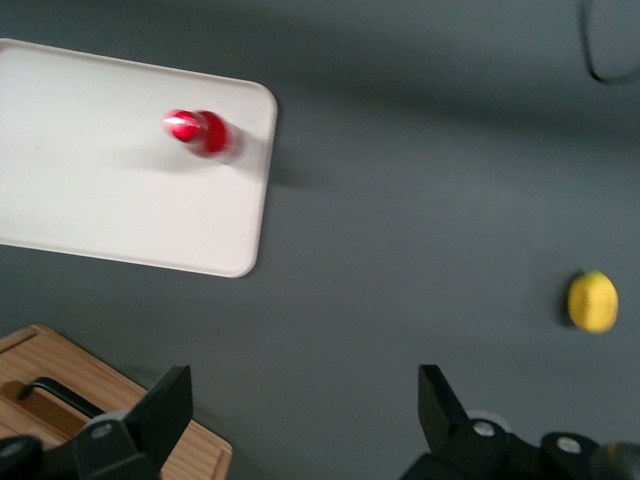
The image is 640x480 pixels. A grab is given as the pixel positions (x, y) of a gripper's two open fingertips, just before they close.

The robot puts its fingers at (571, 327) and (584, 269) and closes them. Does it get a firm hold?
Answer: Yes

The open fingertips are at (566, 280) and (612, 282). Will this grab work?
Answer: Yes

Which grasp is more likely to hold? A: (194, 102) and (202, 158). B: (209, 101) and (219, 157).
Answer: A

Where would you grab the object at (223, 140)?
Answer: [[188, 160], [212, 108]]

